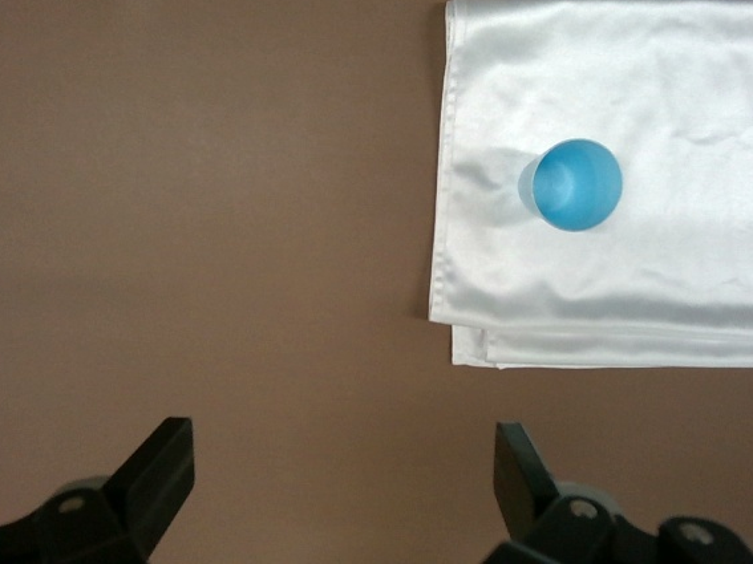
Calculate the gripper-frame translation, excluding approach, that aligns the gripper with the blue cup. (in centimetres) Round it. right by 20, up by 10
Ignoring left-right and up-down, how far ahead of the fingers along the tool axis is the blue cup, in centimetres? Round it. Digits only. 34
